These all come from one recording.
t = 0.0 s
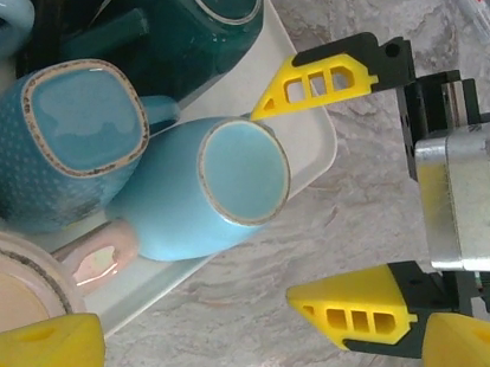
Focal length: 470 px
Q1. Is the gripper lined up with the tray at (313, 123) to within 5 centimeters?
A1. Nope

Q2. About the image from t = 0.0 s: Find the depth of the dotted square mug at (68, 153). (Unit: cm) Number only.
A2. 18.9

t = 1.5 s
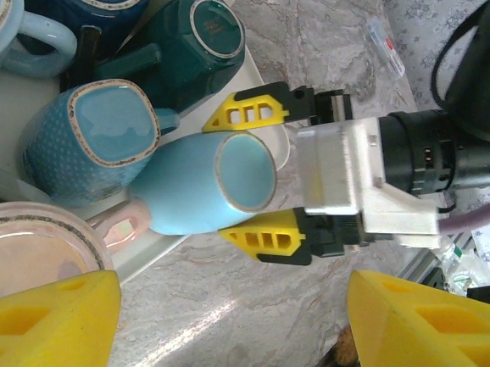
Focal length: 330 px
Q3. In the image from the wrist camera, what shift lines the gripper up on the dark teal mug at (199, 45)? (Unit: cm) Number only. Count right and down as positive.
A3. -2.3, -4.7

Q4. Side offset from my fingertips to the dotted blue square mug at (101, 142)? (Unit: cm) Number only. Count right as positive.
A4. -7.2

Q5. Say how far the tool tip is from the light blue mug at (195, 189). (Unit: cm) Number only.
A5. 13.3

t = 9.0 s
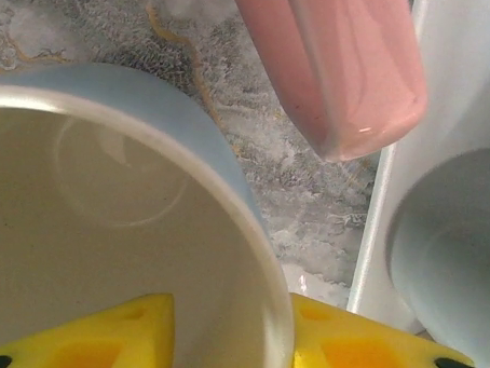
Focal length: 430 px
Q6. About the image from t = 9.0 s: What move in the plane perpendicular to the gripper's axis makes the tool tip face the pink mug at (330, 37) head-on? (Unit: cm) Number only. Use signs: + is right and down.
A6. 1.4, -6.2

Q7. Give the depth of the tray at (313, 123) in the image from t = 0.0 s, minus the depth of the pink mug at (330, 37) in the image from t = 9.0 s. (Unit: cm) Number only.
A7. 36.3

